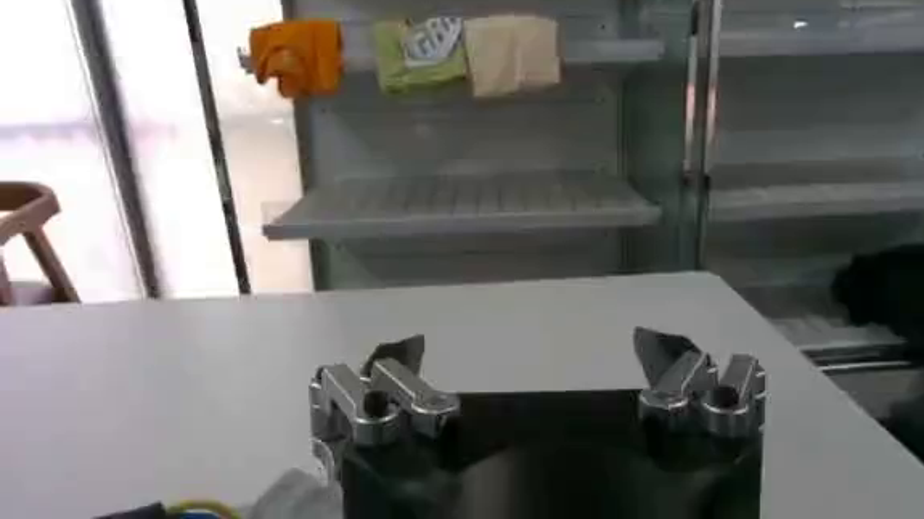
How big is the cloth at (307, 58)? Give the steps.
Physical size ≈ 19.1 cm
Opposite edges: (250, 62), (342, 56)
Size in pixels = √((342 - 250)² + (62 - 56)²) = 92 px
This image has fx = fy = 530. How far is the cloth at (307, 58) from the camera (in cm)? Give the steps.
Distance from the camera = focal length × physical size / size in pixels = 530 × 19.1 / 92 = 110.0 cm
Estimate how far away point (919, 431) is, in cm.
119.5
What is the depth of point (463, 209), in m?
1.253
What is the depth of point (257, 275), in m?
1.861
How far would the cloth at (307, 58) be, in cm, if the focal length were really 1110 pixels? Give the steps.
Distance from the camera = focal length × physical size / size in pixels = 1110 × 19.1 / 92 = 230.4 cm
